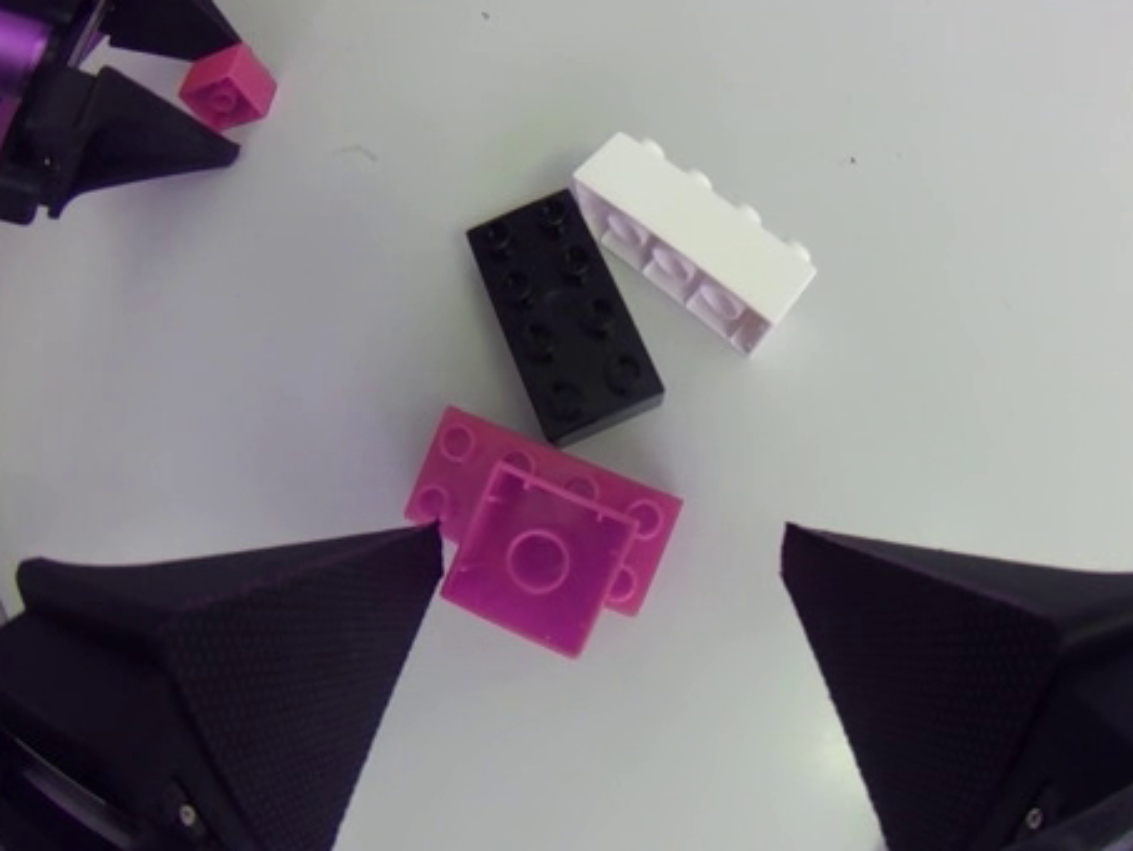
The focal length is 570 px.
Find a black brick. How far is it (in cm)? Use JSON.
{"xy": [567, 315], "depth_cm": 14.2}
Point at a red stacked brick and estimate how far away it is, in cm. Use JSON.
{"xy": [542, 527], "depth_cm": 11.2}
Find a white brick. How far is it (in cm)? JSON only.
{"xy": [692, 238], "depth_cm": 13.3}
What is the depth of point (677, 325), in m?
0.161
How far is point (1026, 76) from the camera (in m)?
0.180
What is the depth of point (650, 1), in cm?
18.8
